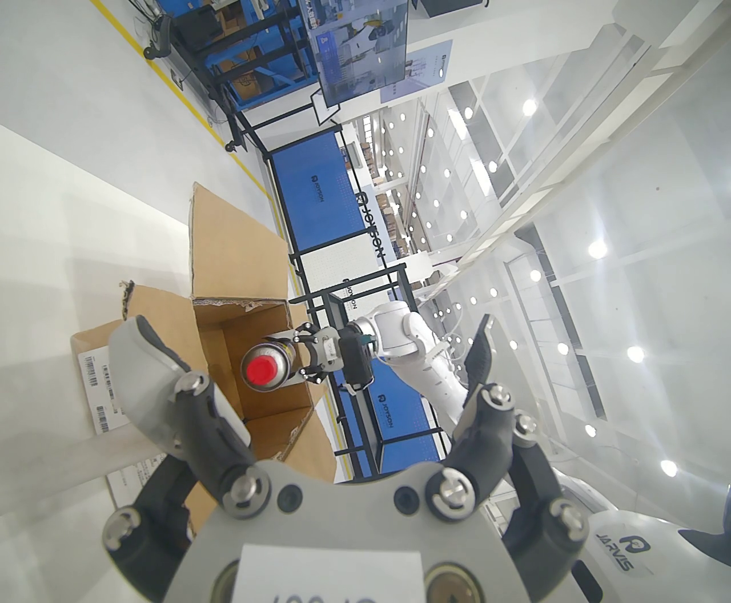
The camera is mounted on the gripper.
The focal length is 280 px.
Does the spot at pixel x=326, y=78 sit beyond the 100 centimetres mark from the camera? Yes.
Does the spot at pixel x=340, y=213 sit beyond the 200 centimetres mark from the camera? Yes.
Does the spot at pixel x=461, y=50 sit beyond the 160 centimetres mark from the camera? Yes.
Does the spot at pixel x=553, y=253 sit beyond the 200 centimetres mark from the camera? Yes.
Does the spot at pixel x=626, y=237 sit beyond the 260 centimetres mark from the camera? Yes.
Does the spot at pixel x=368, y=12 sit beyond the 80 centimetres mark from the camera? Yes.
